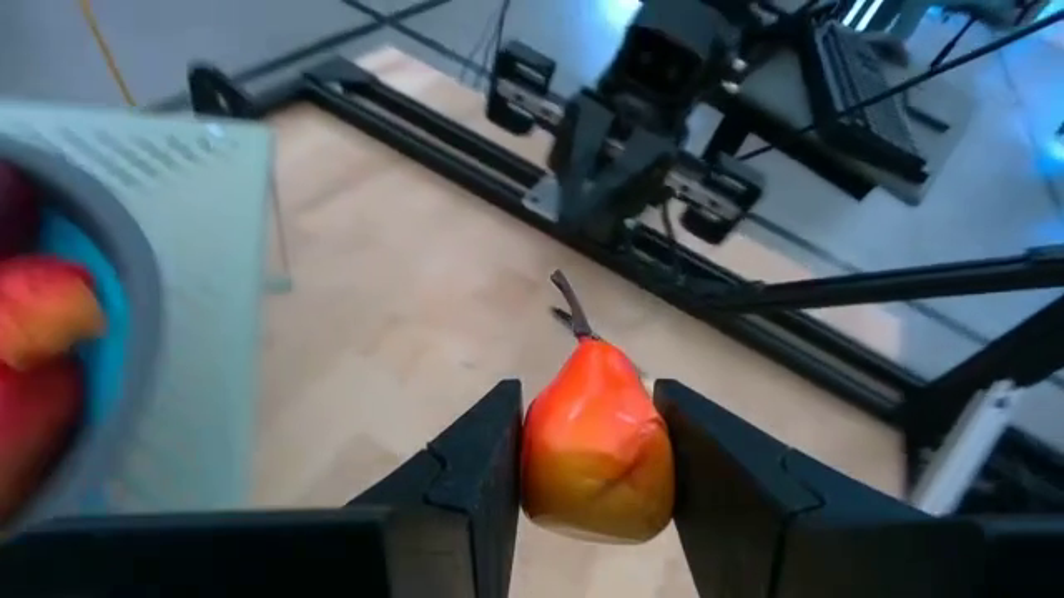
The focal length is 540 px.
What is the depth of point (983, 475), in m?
0.530
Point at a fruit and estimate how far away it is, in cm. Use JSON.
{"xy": [50, 308], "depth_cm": 15.4}
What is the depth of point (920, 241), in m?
2.410
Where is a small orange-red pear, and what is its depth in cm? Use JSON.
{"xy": [596, 449], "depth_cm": 8.5}
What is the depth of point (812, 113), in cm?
81.0
